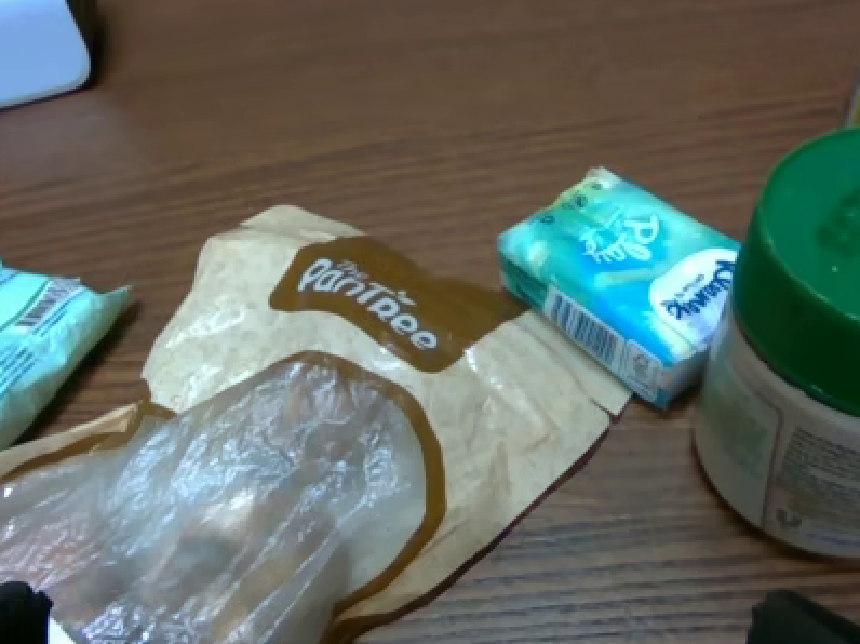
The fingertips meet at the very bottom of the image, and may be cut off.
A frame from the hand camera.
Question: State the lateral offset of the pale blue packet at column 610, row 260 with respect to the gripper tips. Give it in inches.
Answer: 2.3 in right, more or less.

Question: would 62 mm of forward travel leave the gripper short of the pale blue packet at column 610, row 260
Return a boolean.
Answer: True

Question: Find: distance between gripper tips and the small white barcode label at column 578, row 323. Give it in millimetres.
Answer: I'd put it at 139 mm.

